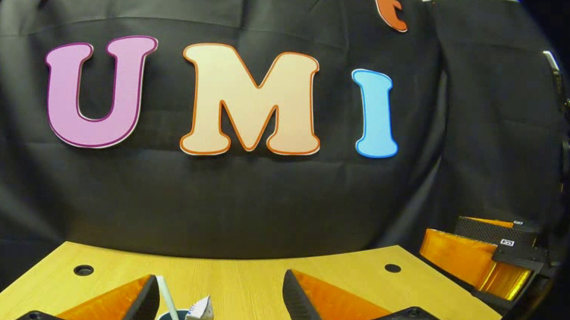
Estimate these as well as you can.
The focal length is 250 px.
Q1. I want to know how far the surface at (57, 32) is from the surface at (20, 134).
A1. 13.5 inches

Q2. Can you tell how far the surface at (360, 139) is from the camera?
A2. 26.6 inches

Q3. What's the range from the camera to the surface at (20, 134)?
A3. 13.0 inches

Q4. the depth at the surface at (258, 35)?
A4. 22.3 inches

Q5. What is the distance between the camera and the surface at (328, 296)?
A5. 4.3 inches

Q6. Compute the norm of the vector from the surface at (258, 35) to the surface at (328, 296).
A6. 25.5 inches

Q7. is the surface at (114, 154) closer than 8.1 inches to the camera
A7. no

